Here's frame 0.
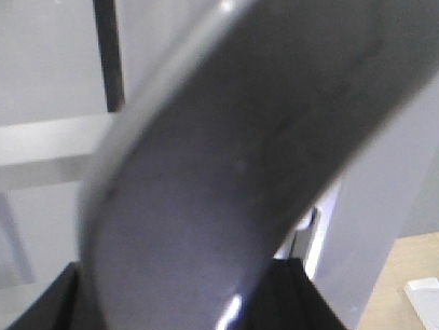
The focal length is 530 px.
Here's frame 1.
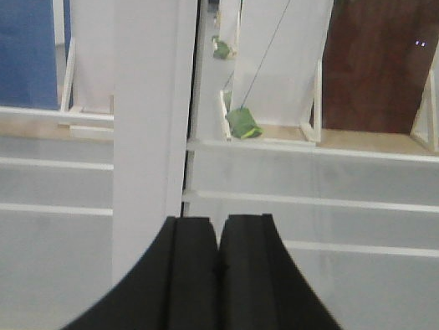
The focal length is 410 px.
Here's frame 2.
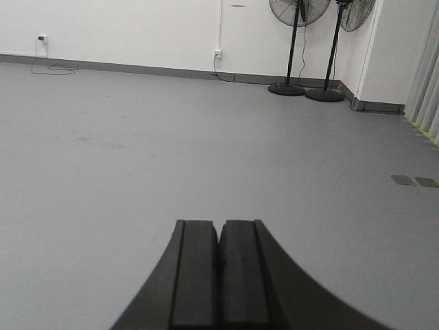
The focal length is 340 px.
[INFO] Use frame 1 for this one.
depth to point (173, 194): 46 cm
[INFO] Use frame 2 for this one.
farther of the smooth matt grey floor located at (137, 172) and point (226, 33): Point (226, 33)
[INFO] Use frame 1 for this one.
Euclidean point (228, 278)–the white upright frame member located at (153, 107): 35 cm
